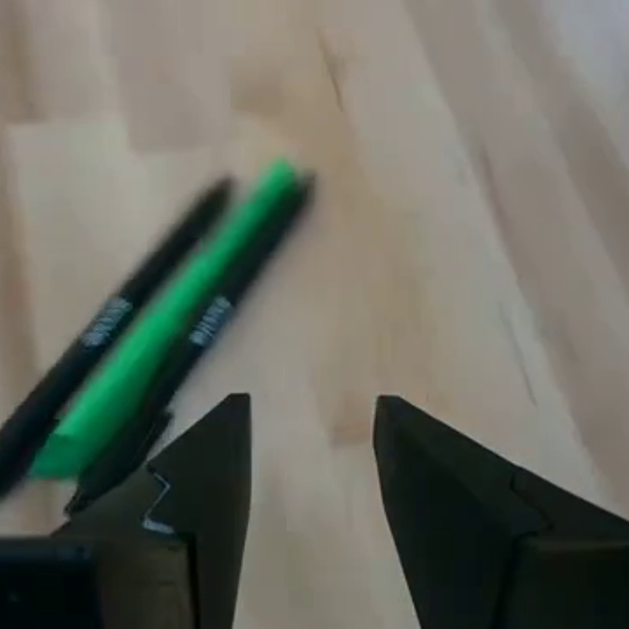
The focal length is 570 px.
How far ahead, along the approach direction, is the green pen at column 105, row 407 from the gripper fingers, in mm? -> 63
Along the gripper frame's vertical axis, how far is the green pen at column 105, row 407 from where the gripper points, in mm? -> 32 down
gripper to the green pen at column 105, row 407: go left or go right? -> left
